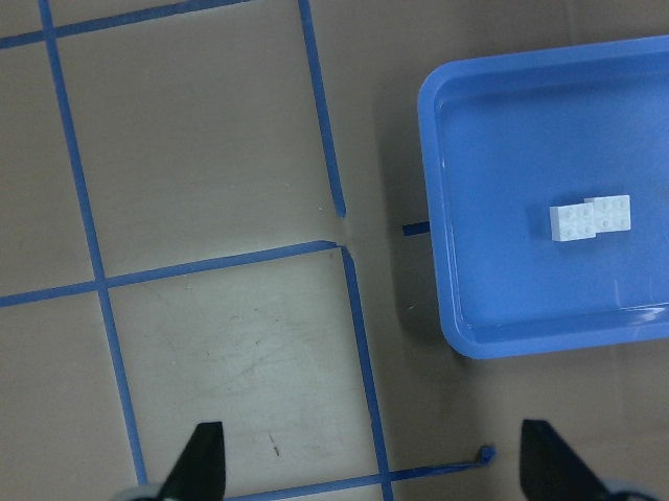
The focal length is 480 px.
Taking depth into account, the spot at pixel 328,373 and the spot at pixel 395,258 are 13.2 centimetres apart.
From the lens, the spot at pixel 395,258 is about 46.9 centimetres away.
The distance between the lens and the spot at pixel 81,198 is 46.9 centimetres.
The distance from the camera to the spot at pixel 345,452 is 48.5 centimetres.
The z-distance from the camera to the spot at pixel 236,427 is 48.4 centimetres.
From the lens, the spot at pixel 328,373 is about 47.9 centimetres away.
